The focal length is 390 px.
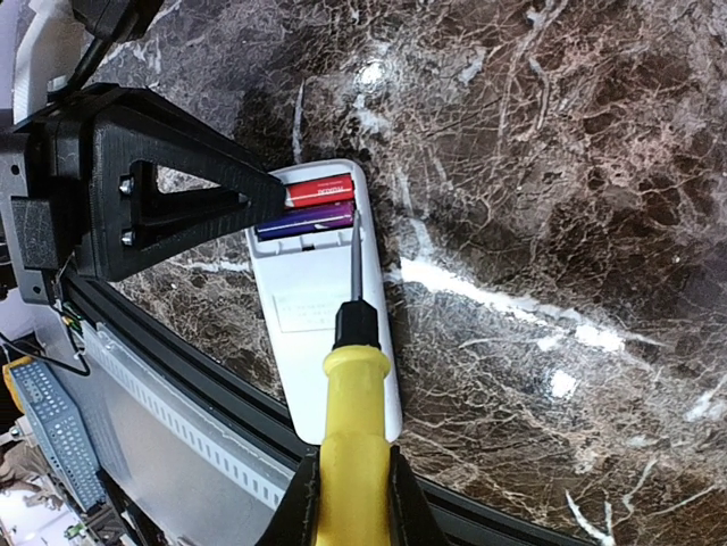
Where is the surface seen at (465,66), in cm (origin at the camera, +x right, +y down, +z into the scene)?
(4.1, -7.6, 12.5)

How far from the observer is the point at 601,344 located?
0.127 meters

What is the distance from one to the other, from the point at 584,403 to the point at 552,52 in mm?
136

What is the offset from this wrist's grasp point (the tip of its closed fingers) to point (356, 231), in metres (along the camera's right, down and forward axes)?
(0.001, -0.068, 0.055)

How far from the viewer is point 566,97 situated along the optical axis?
0.111m

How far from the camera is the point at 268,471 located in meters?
0.259

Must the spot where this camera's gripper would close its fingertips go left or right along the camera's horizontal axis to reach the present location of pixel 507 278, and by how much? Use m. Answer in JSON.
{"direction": "right", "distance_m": 0.059}

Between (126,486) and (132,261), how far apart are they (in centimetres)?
64.9

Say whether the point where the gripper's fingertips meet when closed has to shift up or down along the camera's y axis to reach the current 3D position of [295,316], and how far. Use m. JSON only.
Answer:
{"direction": "up", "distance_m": 0.033}

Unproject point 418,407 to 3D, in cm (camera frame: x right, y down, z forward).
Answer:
(3.2, 6.5, 17.9)

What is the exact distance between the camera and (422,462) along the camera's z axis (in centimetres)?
18.8

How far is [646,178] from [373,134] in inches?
4.20

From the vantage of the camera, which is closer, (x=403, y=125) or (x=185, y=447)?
(x=403, y=125)

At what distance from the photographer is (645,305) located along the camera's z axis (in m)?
0.115

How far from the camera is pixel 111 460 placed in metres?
0.532

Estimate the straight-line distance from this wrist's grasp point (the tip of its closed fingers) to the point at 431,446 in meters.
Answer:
0.103

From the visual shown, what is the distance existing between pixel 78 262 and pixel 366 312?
113 millimetres

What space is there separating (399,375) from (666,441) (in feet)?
0.428

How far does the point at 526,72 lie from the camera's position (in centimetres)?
11.5

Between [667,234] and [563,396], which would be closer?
[667,234]

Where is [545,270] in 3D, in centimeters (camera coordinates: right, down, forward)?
(7.2, -0.1, 13.2)

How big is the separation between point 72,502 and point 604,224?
3740 mm

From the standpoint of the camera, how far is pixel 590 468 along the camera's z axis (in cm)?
14.0

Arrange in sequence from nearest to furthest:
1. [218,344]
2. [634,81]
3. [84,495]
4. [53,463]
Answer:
[634,81] < [218,344] < [84,495] < [53,463]

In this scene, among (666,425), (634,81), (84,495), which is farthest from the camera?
(84,495)

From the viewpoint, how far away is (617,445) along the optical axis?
131 millimetres

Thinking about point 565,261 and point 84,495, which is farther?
point 84,495
